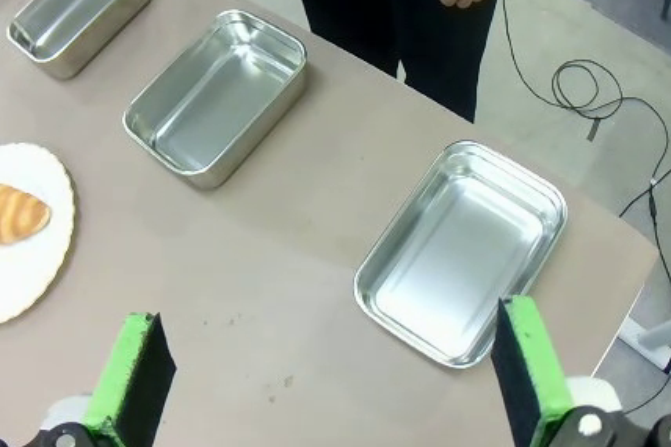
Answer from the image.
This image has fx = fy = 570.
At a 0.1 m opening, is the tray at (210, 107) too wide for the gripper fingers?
yes

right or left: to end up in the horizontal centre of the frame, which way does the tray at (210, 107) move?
right

